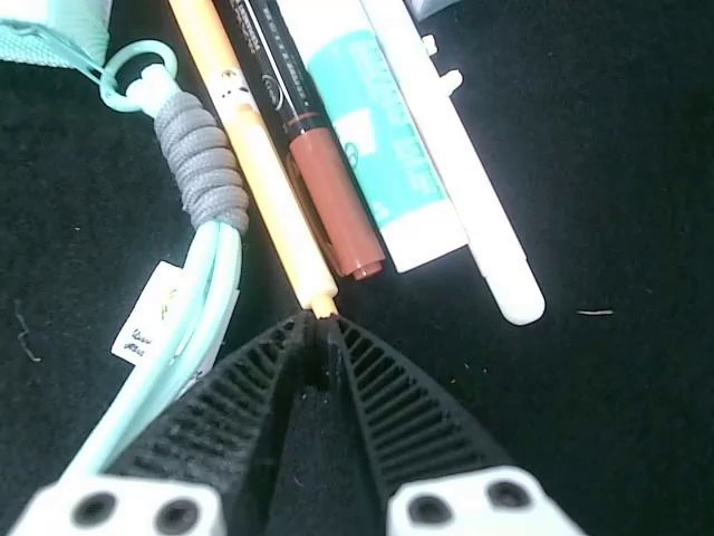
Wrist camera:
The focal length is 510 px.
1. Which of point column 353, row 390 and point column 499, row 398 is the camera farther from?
point column 499, row 398
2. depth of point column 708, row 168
approximately 141 millimetres
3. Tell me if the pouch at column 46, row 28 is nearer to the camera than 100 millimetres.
no
